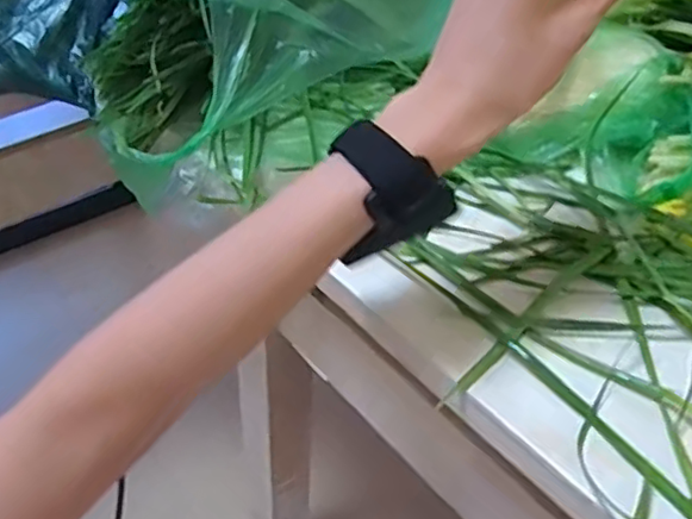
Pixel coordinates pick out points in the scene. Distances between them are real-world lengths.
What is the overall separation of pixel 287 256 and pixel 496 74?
0.404 ft

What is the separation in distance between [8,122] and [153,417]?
482 millimetres

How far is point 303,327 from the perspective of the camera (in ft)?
1.93

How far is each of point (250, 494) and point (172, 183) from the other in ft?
2.27

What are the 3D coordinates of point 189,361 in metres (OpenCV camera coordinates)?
(-0.072, 0.046, 0.313)

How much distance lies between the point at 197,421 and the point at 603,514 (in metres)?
0.79

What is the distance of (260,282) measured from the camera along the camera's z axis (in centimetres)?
31.9

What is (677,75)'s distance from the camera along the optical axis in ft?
1.83

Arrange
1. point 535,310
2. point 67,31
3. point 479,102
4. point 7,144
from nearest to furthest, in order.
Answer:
point 479,102, point 535,310, point 67,31, point 7,144

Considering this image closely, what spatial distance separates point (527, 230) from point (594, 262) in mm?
54

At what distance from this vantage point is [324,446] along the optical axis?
111.2 cm

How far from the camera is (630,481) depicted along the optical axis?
14.88 inches

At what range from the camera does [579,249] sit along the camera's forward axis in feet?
1.66

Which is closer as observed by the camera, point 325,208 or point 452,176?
point 325,208

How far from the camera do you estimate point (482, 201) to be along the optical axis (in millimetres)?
544

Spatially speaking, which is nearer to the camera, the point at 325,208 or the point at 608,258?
the point at 325,208

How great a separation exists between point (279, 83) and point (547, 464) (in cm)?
29.6

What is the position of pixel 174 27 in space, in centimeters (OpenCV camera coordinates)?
(-13.8, -18.6, 53.0)

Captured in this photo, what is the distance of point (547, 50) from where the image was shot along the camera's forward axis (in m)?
0.32

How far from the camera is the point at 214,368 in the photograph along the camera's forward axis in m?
0.32

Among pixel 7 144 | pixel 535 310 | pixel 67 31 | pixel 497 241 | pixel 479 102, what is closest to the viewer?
pixel 479 102

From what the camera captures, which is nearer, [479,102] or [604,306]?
[479,102]

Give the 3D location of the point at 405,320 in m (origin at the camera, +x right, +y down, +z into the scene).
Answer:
(0.035, 0.038, 0.459)
